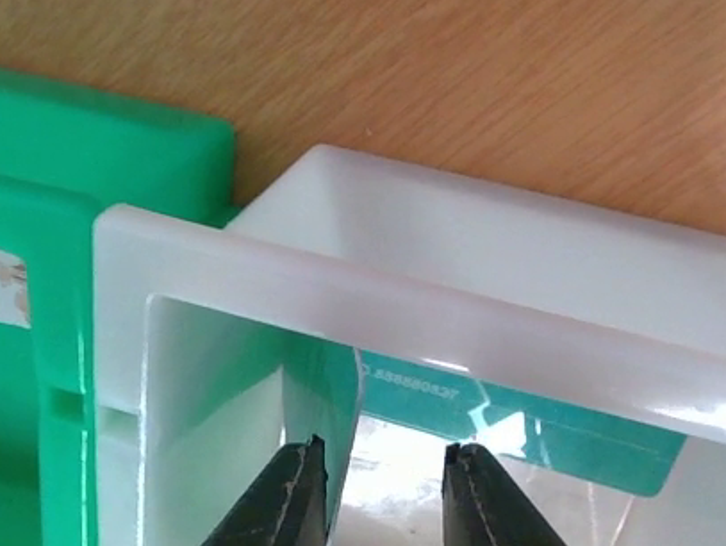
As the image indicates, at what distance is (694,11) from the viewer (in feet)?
0.44

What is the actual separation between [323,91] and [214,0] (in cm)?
3.2

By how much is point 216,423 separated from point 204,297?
50mm

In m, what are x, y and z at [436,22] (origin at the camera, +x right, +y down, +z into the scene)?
(0.016, -0.054, 0.148)

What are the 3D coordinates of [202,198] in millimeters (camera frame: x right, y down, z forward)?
(-36, -17, 160)

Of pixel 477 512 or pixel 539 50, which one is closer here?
pixel 477 512

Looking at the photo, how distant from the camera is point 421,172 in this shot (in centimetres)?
15.8

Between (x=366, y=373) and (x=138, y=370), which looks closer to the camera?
(x=138, y=370)

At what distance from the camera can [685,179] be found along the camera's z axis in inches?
5.92

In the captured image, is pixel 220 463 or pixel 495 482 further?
pixel 220 463

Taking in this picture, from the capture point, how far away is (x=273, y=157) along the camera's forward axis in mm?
172

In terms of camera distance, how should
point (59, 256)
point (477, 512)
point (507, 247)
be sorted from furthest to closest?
point (507, 247) → point (59, 256) → point (477, 512)

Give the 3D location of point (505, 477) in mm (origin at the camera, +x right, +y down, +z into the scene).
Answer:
(16, 23, 81)

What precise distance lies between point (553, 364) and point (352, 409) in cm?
9.1

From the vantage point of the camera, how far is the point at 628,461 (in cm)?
16.0

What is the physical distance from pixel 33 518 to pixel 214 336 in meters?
0.15

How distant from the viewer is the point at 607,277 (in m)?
0.12

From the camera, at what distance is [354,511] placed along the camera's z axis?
215 mm

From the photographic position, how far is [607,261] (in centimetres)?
12.9

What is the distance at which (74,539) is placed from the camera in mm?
126

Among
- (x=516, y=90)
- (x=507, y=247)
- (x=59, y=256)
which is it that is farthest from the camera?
(x=516, y=90)

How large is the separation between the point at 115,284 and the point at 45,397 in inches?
1.07

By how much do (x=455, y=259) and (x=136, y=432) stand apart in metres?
0.06
